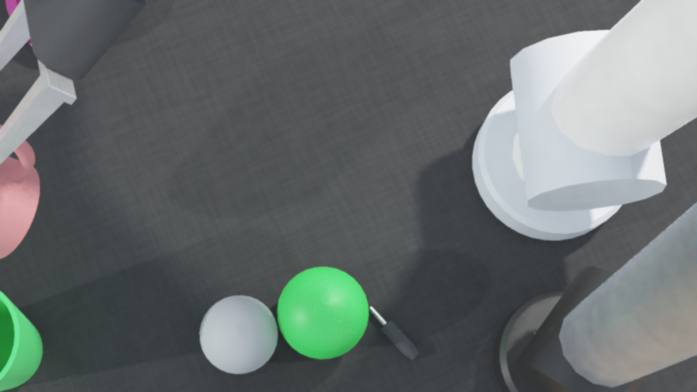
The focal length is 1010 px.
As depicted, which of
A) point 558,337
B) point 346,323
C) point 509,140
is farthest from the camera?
point 509,140

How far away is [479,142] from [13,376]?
0.377 meters

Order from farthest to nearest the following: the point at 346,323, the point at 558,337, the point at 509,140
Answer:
the point at 509,140 > the point at 346,323 > the point at 558,337

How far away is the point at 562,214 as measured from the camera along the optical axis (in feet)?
2.504

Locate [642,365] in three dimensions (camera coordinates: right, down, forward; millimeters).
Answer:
(153, 88, 526)

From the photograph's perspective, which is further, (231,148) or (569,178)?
(231,148)

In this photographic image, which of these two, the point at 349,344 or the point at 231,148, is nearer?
the point at 349,344

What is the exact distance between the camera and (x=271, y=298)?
774mm

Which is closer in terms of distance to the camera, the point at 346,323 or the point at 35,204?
the point at 35,204

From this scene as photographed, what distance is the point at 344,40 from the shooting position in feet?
2.706

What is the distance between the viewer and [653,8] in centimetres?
53.1

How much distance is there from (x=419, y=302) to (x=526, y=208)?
0.357ft

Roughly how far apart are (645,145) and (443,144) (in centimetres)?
21.0

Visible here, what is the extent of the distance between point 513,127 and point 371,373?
21.7cm

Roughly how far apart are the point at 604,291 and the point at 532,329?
21.6 centimetres

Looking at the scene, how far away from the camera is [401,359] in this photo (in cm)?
76.7

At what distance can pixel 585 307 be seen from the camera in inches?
22.69

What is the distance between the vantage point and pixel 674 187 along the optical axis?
0.809m

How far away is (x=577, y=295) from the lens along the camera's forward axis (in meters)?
0.656

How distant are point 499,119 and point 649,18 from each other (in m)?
0.252

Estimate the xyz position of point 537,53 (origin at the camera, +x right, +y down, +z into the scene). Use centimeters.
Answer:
(12.7, -9.6, 68.1)

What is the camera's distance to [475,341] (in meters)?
0.773

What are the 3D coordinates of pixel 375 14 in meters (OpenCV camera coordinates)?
(0.022, -0.149, 0.831)
